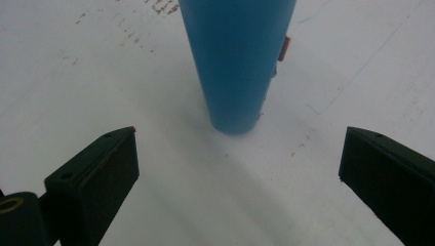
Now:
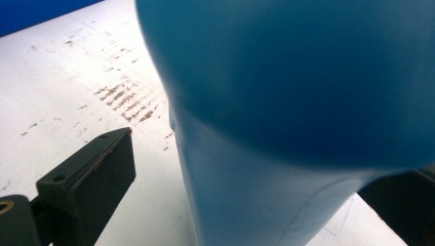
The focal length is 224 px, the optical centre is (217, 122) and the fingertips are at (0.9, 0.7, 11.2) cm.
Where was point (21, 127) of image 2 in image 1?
[74, 16]
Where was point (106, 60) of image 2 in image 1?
out of view
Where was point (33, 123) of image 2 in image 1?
[82, 13]
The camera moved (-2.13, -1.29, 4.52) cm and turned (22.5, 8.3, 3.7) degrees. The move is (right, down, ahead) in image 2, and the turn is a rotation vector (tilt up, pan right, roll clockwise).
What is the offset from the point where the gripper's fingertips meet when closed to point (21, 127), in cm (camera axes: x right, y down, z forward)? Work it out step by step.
Same point in image 1: (74, 16)
Lens distortion: small, but the shift is too small to rely on once the turn is undone
Estimated depth ≈ 20.7 cm
Right of the camera ≈ -18.3 cm
Down from the camera ≈ 0.5 cm
From the fingertips = (right, down, depth) − fingertips = (-18.3, 0.5, 20.7) − (0.9, 0.7, 11.2) = (-19.2, -0.2, 9.5) cm
Between the fingers? no
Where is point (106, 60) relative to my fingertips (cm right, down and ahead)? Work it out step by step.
Same point in image 1: out of view, so can't triangulate
Estimated depth ≈ 27.6 cm
Right of the camera = (x − centre x) × depth / focal length = (106 − 217) × 27.6 / 224 = -13.7 cm
Down from the camera = (y − centre y) × depth / focal length = (60 − 122) × 27.6 / 224 = -7.6 cm
From the fingertips = (right, down, depth) − fingertips = (-13.7, -7.6, 27.6) − (0.9, 0.7, 11.2) = (-14.6, -8.3, 16.4) cm
Between the fingers? no
